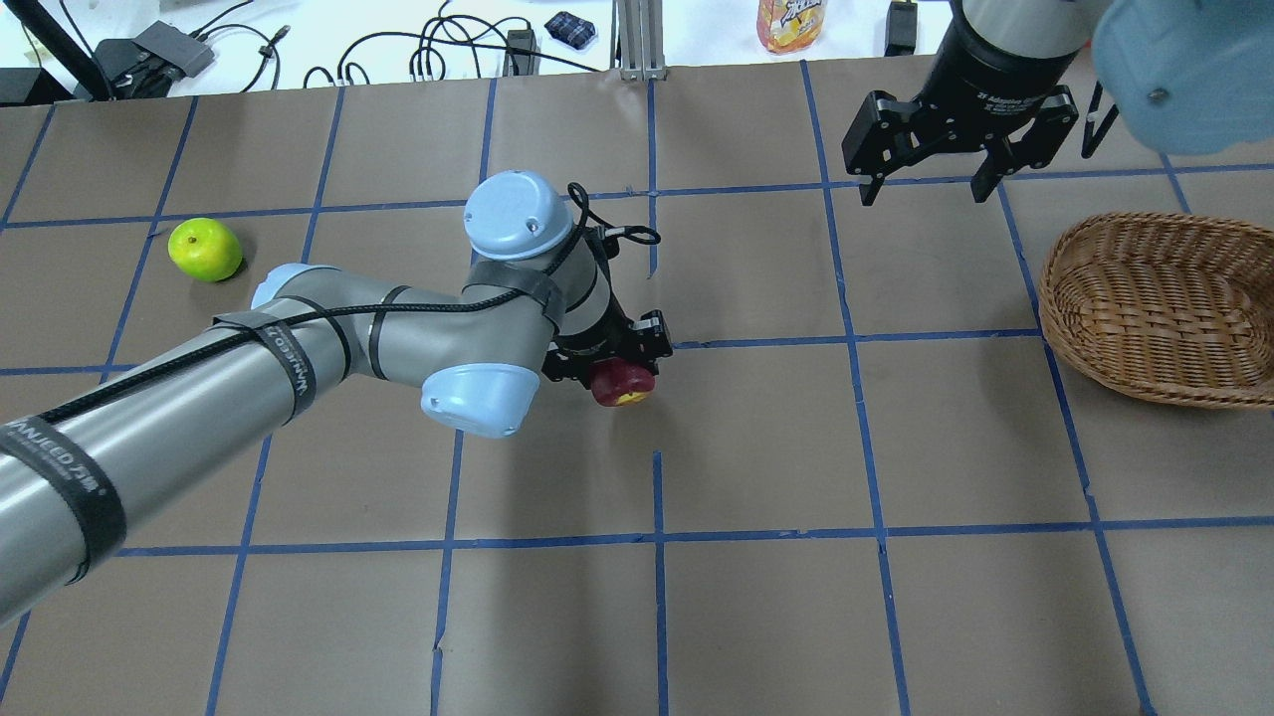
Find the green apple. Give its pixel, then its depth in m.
(203, 249), 0.906 m
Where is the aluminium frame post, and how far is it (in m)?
(637, 35), 0.992 m
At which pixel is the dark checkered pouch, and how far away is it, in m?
(570, 29), 1.206 m
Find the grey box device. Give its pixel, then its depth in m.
(149, 65), 1.229 m
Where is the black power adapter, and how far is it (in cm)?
(899, 40), 112.9 cm
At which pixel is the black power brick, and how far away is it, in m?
(523, 55), 1.178 m
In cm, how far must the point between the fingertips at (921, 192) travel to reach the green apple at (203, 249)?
86.7
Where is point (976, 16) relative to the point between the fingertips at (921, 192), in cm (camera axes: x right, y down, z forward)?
-3.7, -6.0, -17.0
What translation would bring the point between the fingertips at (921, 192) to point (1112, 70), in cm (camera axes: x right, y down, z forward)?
-3.6, 1.7, -28.3
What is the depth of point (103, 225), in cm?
101.3
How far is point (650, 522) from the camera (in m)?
0.793
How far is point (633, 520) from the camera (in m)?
0.796
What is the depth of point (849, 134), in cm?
50.7
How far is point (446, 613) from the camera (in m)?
0.764
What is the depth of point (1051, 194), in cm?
94.6
